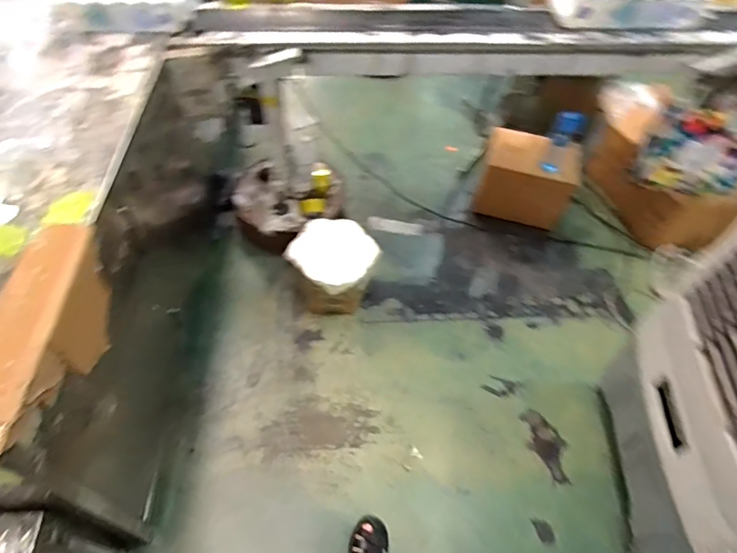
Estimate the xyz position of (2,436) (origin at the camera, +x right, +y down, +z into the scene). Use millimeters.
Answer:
(-507, 221, 626)

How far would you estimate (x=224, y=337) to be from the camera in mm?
1530

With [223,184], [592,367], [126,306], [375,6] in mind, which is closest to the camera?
[126,306]

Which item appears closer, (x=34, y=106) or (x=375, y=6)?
(x=34, y=106)

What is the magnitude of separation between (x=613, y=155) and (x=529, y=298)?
818 millimetres

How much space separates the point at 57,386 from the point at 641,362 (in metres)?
1.30

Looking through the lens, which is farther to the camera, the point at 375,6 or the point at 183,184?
the point at 183,184

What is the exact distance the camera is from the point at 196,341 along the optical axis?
150.2 centimetres

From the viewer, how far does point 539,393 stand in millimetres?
1564

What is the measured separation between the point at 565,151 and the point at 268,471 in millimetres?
1466

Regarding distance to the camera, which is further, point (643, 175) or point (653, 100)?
point (653, 100)

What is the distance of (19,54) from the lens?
101.4 centimetres

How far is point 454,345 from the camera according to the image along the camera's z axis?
5.338 feet

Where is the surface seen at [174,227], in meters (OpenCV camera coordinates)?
(-0.652, -0.164, 1.538)

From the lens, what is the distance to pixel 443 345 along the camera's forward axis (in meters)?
1.63

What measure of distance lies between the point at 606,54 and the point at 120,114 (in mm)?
1328

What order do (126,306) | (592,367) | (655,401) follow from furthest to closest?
(592,367) → (655,401) → (126,306)

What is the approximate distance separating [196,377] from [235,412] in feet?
0.56

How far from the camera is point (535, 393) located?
156.1 cm

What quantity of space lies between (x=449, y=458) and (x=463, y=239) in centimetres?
85.4

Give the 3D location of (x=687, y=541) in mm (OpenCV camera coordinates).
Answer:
(669, 560, 1074)

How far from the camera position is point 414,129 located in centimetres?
273.7

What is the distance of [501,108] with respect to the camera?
2.27 metres
